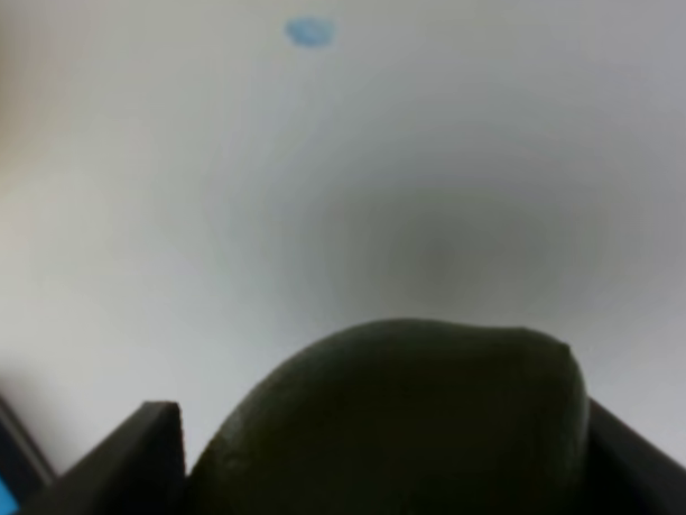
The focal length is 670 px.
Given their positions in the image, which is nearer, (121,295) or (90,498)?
(90,498)

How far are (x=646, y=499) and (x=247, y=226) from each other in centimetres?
12.1

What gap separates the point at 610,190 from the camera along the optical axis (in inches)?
6.59

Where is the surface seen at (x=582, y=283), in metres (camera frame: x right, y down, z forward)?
(0.062, 0.007, 0.175)

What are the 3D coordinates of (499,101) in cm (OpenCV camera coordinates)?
(3.8, -3.7, 16.4)

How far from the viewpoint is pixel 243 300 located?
186 mm

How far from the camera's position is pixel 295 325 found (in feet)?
0.611

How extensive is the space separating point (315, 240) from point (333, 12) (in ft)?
0.185

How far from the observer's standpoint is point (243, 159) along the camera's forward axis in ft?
0.571

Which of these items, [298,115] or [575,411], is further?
[298,115]

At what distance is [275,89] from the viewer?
0.551 feet

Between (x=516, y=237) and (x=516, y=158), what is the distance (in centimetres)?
2.0

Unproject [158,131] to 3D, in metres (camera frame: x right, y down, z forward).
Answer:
(-0.047, -0.032, 0.174)

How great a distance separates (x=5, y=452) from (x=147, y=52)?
125mm

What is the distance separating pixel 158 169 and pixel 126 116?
0.050 ft

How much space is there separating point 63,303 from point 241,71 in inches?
3.26

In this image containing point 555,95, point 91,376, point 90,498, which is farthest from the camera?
point 91,376

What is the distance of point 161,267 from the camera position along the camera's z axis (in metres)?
0.185

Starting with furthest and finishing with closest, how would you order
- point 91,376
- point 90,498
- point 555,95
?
point 91,376 > point 555,95 > point 90,498

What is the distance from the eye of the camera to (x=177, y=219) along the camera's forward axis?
0.181 metres

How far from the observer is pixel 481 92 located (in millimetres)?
163

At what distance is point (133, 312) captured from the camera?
19.0 cm
